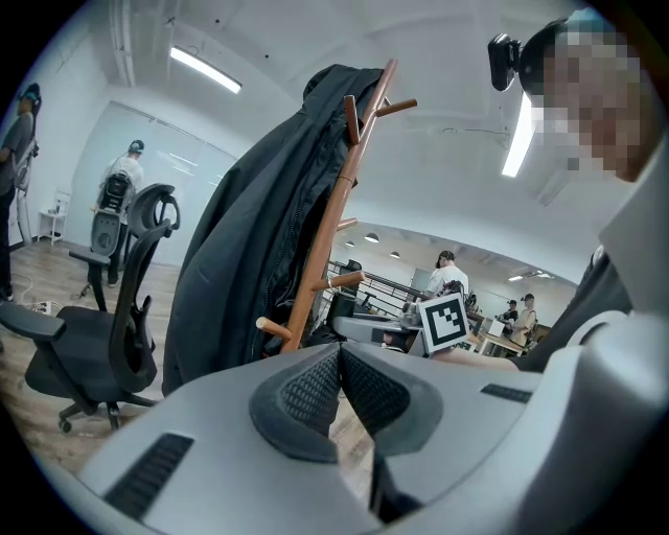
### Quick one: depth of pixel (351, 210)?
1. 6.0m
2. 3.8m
2

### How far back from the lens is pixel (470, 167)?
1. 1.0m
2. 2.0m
2

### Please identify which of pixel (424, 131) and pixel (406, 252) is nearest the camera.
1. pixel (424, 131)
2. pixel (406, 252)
1

